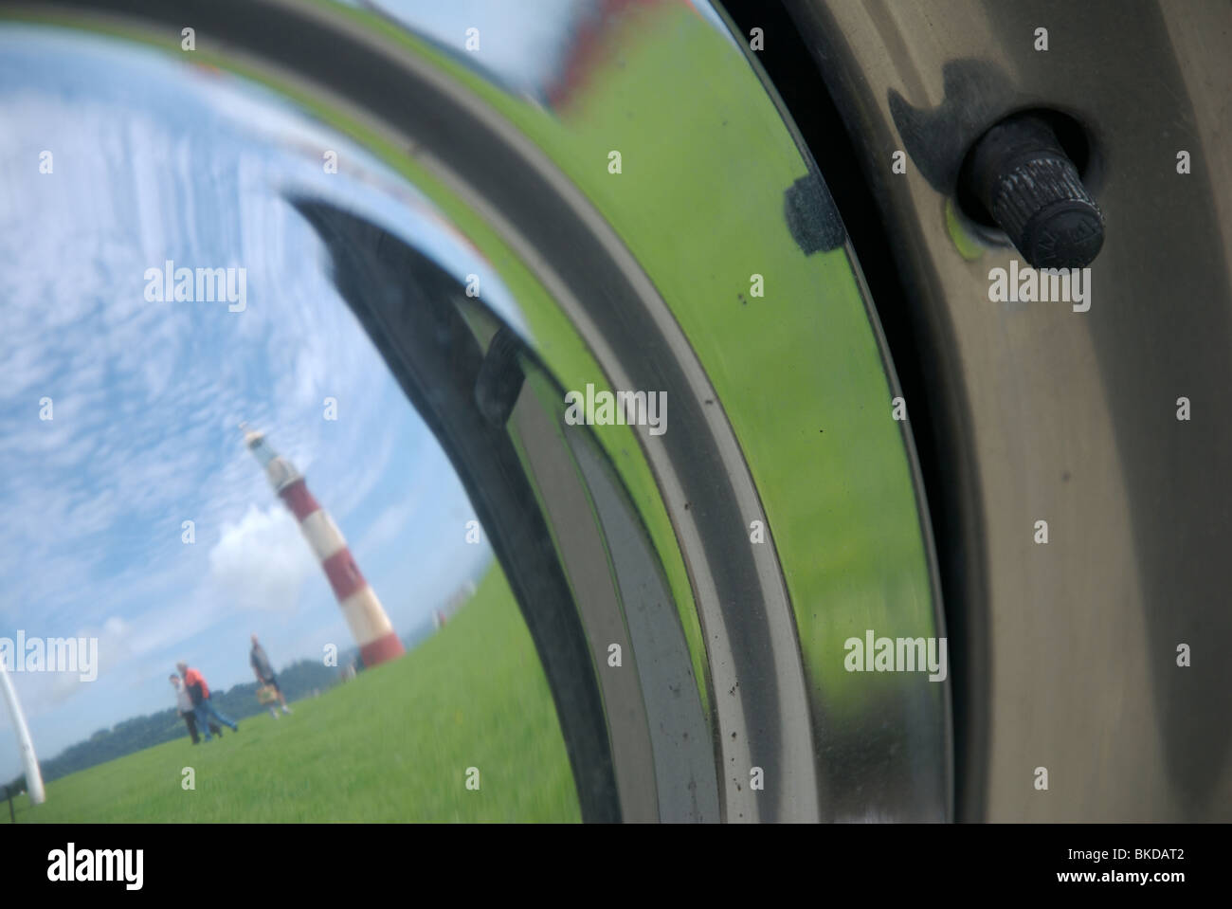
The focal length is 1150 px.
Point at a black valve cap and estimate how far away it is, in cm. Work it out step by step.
Pixel: (1035, 193)
Edge pixels: (989, 130), (1084, 265)
Size in pixels = √((1084 − 989)² + (265 − 130)²) = 165 px
Real size ≈ 1.6 cm
Distance = focal length × real size ÷ size in pixels = 1150 × 1.6 ÷ 165 = 11.2 cm
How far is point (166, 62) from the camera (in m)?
0.119
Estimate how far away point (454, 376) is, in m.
0.122
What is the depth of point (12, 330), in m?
0.122
